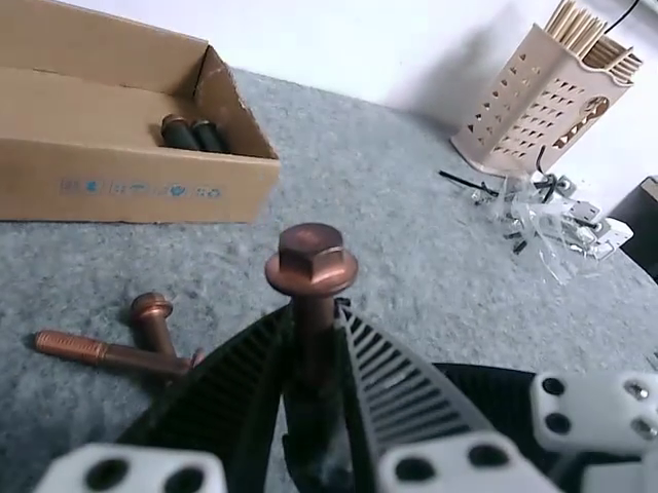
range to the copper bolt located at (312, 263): 0.094m
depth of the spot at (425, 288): 0.347m
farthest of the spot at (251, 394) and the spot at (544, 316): The spot at (544, 316)
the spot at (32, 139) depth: 0.204m
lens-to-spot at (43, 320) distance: 0.204m
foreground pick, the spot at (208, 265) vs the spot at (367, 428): The spot at (367, 428)
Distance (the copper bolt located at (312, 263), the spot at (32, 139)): 0.175m
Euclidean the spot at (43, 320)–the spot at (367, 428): 0.177m
